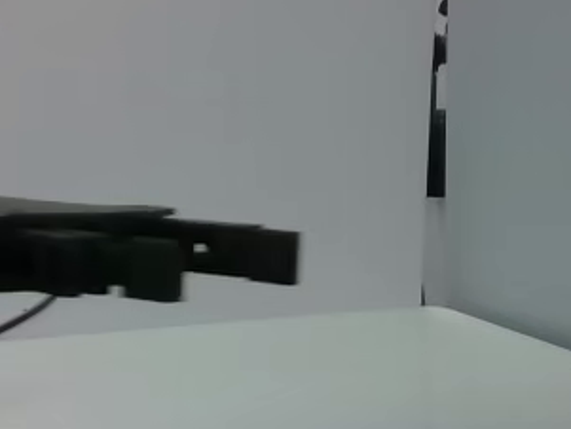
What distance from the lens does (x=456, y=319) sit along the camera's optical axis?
95.1cm

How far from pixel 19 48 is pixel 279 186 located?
0.734 ft

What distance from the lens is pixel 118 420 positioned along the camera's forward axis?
2.150 feet

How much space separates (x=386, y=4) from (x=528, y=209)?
0.20m

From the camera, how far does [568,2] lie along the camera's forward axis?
0.83m

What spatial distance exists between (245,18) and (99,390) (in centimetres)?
31.9

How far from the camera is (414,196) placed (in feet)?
3.18

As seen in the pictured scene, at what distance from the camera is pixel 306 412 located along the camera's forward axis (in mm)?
674

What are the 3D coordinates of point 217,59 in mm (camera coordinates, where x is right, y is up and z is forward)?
(-51, 117, 882)

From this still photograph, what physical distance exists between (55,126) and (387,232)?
0.950ft

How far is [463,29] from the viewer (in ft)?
3.13

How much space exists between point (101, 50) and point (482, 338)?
0.36 meters

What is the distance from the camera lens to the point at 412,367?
787 millimetres

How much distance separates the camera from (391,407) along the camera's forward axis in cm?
69.1

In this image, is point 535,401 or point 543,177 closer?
point 535,401

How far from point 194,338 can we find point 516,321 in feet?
0.85

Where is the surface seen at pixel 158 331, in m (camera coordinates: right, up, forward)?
(-0.098, -0.090, 0.886)

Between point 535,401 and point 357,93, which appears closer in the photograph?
point 535,401

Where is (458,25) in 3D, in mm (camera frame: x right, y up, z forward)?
(144, 157, 963)

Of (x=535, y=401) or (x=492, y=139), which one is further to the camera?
(x=492, y=139)

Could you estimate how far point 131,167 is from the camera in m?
0.87
